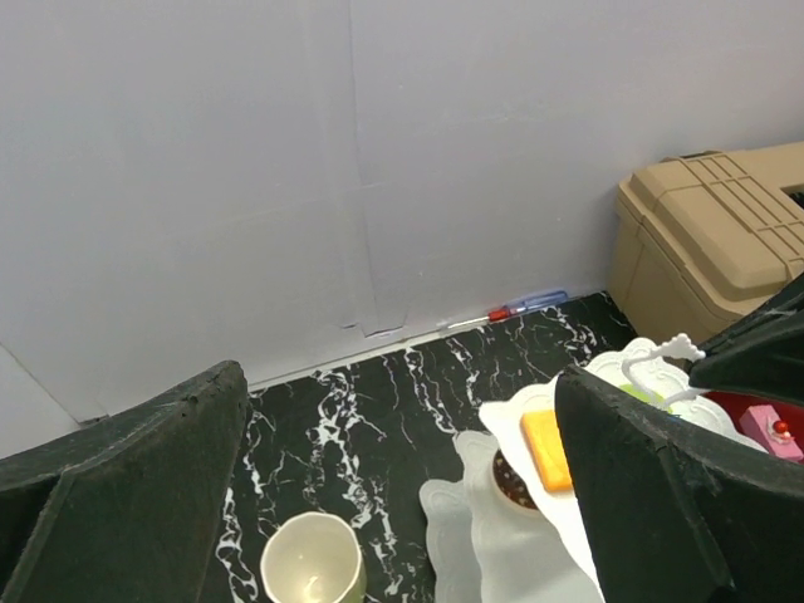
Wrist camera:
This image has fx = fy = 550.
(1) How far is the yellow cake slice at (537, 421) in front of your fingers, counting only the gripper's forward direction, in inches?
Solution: 3.4
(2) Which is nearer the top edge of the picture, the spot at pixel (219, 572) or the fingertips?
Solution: the fingertips
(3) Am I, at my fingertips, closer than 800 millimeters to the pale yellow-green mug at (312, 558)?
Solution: yep
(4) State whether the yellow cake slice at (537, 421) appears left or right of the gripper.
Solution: right
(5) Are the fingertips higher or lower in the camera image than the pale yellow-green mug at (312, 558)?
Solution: higher
